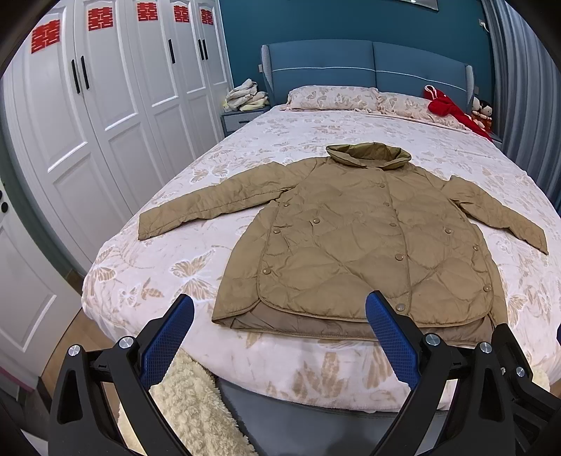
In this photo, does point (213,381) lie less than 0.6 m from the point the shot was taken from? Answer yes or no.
yes

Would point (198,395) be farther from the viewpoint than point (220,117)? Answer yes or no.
no

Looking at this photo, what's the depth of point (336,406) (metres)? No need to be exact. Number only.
0.21

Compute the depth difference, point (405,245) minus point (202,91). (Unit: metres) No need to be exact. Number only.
-1.15

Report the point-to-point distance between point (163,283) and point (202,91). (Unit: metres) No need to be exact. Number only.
1.79

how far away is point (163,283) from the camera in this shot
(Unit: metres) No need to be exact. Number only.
0.36

